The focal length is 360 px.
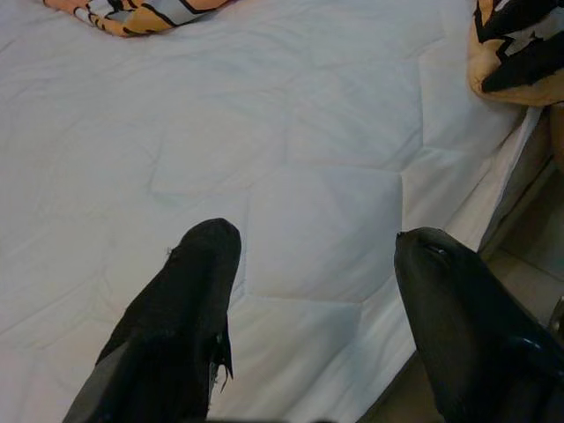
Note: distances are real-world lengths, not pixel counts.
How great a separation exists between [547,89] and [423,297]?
0.913 ft

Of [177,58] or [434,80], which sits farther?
[177,58]

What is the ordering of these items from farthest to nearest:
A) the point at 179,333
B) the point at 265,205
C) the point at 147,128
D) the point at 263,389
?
the point at 147,128
the point at 265,205
the point at 263,389
the point at 179,333

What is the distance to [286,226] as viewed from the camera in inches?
10.16

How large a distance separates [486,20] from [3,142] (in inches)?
18.62

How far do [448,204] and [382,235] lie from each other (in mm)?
65

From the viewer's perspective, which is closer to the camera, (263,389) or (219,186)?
(263,389)

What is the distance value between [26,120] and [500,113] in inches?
18.59

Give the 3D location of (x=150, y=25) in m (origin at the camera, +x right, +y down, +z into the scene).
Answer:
(-0.159, -0.219, 0.419)

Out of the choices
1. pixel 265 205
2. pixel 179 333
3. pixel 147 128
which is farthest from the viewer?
pixel 147 128

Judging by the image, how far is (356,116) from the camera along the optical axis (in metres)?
0.292

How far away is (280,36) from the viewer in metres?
0.358

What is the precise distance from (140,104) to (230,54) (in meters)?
0.103

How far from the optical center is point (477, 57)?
0.281m

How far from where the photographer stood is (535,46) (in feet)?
0.833

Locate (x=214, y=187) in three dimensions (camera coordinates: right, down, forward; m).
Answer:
(-0.056, -0.020, 0.283)

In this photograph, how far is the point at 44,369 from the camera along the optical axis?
0.771 ft

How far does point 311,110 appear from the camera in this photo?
301mm

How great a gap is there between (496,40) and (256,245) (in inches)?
9.31

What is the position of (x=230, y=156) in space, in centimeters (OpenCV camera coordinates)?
(-4.6, -4.6, 29.5)

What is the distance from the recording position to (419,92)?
0.970 ft

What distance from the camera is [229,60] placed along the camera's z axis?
1.176ft

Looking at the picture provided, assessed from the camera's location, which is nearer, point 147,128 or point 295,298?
point 295,298
